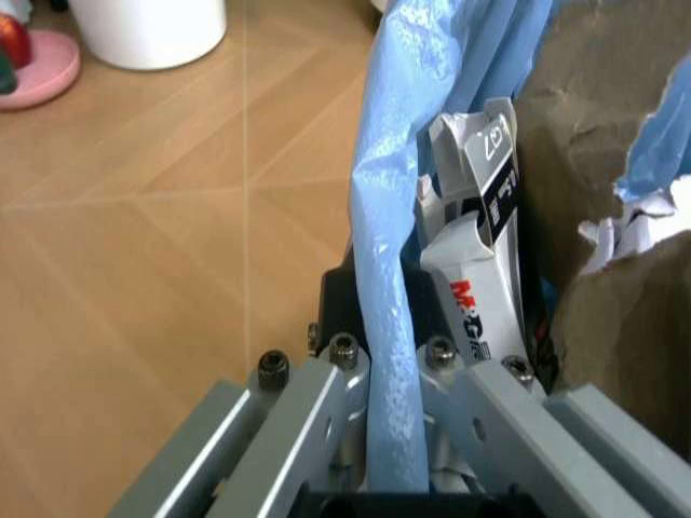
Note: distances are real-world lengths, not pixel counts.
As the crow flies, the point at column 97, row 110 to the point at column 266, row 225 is 44.6 centimetres.
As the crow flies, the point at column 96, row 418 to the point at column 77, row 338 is 10.7 centimetres.
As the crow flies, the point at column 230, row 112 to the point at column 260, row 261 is 32.8 centimetres.
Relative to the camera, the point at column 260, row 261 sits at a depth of 58.2 centimetres.
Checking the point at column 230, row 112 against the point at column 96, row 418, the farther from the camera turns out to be the point at column 230, row 112.
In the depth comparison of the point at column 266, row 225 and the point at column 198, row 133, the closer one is the point at column 266, row 225.
